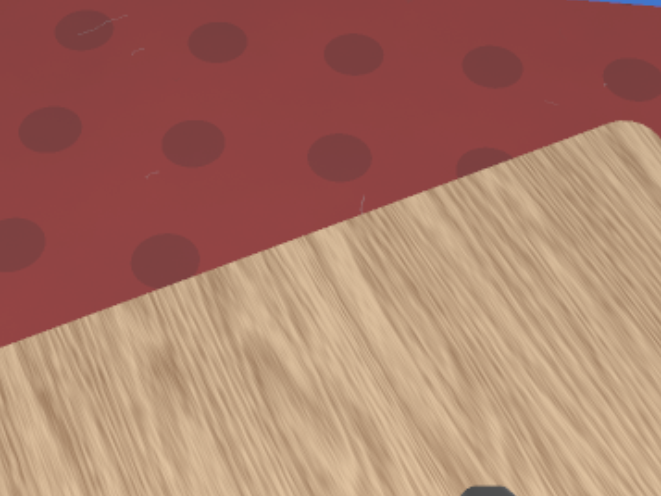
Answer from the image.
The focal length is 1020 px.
Q1. closer one? the spot at pixel x=280, y=197 / the spot at pixel x=200, y=387
Use a full sentence.
A1. In the comparison between the spot at pixel x=280, y=197 and the spot at pixel x=200, y=387, the closer to the camera is the spot at pixel x=200, y=387.

Q2. Depth reading at the spot at pixel x=119, y=367? No need to be exact. Use a full sentence.
A2. The range from the camera to the spot at pixel x=119, y=367 is 32 centimetres.

Q3. Between the spot at pixel x=417, y=335 and the spot at pixel x=230, y=95, which is nearer the lens? Use a full sentence.
A3. Of the spot at pixel x=230, y=95 and the spot at pixel x=417, y=335, the one in front from the camera's view is the spot at pixel x=417, y=335.

Q4. what depth is the spot at pixel x=117, y=419 at
No need to be exact. Use a full sentence.
A4. From where the picture was taken, the spot at pixel x=117, y=419 is about 31 centimetres away.

